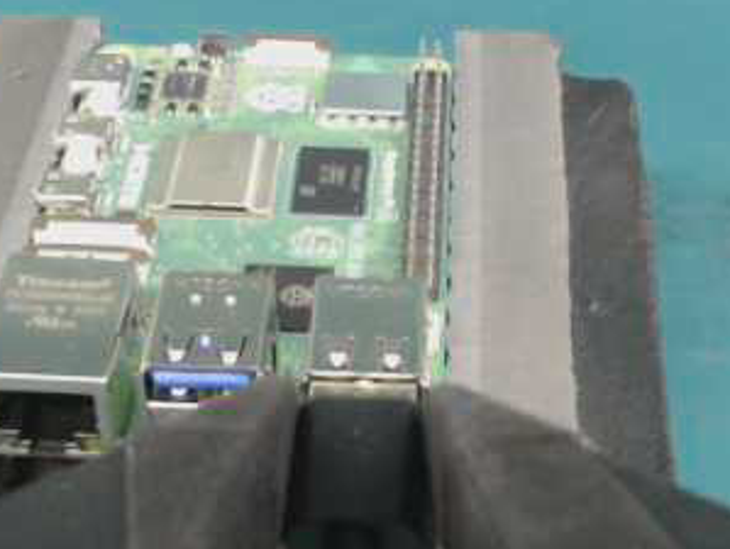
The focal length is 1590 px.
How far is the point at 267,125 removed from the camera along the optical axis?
24.0 cm

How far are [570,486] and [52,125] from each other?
5.89 inches

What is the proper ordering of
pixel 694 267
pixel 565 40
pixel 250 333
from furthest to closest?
pixel 565 40, pixel 694 267, pixel 250 333

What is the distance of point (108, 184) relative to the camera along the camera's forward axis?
23.0 centimetres

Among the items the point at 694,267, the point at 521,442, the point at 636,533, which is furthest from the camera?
the point at 694,267

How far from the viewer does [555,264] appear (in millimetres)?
215

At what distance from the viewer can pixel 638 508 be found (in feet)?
0.33

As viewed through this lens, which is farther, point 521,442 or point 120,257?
point 120,257

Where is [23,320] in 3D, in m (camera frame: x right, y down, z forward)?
(-0.040, 0.005, 0.185)

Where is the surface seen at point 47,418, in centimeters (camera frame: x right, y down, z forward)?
(-3.7, 1.7, 18.7)

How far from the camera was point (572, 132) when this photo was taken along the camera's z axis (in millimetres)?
252

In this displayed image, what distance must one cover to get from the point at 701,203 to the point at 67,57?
133 millimetres

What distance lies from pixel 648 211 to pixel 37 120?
0.303ft

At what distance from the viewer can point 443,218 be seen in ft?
0.73

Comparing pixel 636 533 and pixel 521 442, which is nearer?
pixel 636 533

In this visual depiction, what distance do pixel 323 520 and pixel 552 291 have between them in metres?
0.06

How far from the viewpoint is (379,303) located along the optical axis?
18.4 cm

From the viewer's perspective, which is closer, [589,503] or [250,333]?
[589,503]

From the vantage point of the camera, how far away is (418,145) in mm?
234

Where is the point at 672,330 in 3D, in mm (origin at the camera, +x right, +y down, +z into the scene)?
(56, 10, 289)

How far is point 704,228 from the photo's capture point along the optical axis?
1.022 ft

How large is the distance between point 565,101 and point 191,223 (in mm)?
71

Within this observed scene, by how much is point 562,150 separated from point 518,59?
2.5cm
